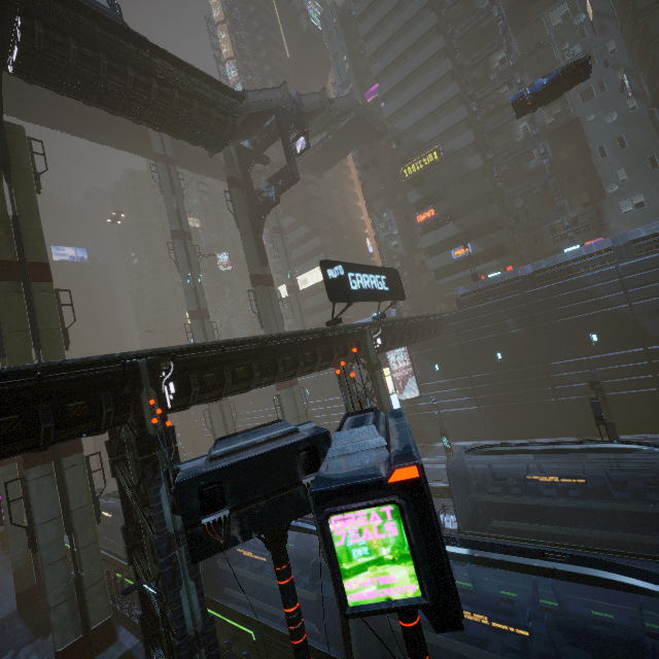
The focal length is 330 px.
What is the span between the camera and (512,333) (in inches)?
1087

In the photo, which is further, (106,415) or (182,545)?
(182,545)

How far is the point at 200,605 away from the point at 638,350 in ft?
96.3

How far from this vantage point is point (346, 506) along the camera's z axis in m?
3.20

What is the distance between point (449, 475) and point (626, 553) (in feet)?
19.0

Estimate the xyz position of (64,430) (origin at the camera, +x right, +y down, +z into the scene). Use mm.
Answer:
(-6978, 2669, 8672)

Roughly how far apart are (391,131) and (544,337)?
32.3 m

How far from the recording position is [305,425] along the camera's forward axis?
669 centimetres

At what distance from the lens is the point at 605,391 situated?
24203 mm

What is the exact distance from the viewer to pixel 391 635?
33.9ft

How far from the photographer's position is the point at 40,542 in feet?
48.6

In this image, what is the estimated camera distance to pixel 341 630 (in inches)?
375

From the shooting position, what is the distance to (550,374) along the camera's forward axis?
26391 mm

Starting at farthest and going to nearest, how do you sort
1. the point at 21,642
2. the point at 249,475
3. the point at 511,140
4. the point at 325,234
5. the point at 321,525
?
the point at 325,234, the point at 511,140, the point at 21,642, the point at 249,475, the point at 321,525

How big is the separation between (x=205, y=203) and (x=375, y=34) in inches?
1857

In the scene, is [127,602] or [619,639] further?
[127,602]

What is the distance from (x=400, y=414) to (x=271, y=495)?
2520 millimetres

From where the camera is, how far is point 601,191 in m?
35.2

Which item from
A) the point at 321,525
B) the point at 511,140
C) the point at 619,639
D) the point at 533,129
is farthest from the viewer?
the point at 511,140

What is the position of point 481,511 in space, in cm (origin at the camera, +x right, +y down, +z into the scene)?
(730, 873, 1584)

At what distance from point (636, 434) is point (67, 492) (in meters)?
35.4

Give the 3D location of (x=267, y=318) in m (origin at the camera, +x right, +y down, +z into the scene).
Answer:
(-5.27, -0.91, 27.88)

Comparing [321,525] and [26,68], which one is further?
[26,68]
